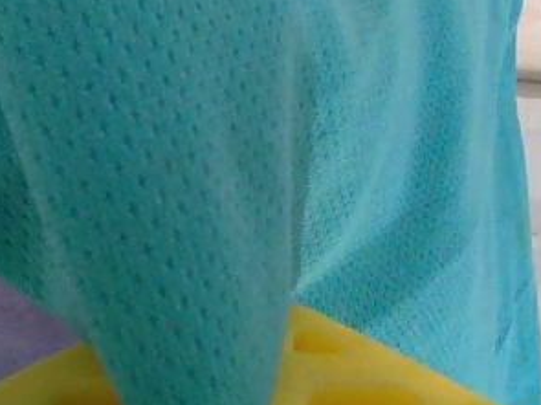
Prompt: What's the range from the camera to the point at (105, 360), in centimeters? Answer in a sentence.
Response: Seen from the camera, the point at (105, 360) lies at a depth of 5.8 cm.

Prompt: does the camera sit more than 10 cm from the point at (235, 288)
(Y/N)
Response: N

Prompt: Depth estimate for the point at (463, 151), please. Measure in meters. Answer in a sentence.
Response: The point at (463, 151) sits 0.132 m from the camera.

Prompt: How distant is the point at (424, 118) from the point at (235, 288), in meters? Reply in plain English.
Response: Straight-line distance, the point at (235, 288) to the point at (424, 118): 0.077 m.

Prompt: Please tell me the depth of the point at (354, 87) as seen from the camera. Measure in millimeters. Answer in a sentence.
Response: The depth of the point at (354, 87) is 96 mm.

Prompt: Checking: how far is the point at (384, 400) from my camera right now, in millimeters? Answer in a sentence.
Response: The range from the camera to the point at (384, 400) is 73 mm.

